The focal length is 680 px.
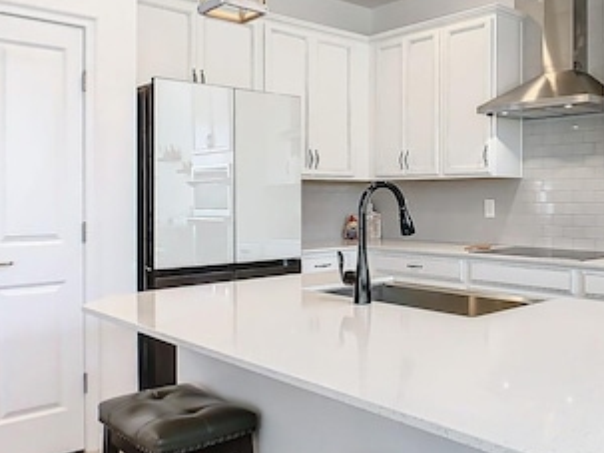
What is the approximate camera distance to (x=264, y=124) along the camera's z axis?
4023 mm

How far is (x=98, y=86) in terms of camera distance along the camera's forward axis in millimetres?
3491

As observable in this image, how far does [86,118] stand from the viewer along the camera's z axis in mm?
3464

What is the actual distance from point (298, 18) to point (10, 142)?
2449 millimetres

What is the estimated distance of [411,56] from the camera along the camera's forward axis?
4730mm

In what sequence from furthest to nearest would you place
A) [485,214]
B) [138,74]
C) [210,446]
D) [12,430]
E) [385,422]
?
[485,214], [138,74], [12,430], [210,446], [385,422]

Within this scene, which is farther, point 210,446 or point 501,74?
point 501,74

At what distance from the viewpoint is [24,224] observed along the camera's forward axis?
11.0ft

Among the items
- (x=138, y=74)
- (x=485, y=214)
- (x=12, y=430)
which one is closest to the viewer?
(x=12, y=430)

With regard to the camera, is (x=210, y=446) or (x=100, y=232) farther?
(x=100, y=232)

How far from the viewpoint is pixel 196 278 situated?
12.3 feet

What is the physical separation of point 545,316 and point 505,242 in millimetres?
2793

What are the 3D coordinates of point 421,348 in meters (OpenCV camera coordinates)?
(0.28, 0.28, 1.58)

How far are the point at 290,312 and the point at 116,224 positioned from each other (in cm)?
174

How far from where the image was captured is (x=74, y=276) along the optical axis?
3.48 m

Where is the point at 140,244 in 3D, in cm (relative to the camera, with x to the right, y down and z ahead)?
(-82, 9, 370)

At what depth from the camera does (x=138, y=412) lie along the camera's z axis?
215 cm

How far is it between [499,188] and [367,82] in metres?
1.28

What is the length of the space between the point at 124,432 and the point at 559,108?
3.01 metres

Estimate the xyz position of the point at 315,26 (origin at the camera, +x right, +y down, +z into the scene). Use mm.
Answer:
(109, -1401, 4706)

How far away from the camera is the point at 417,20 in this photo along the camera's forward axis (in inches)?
203

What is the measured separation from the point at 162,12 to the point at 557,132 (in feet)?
8.41

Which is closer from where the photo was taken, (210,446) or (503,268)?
(210,446)
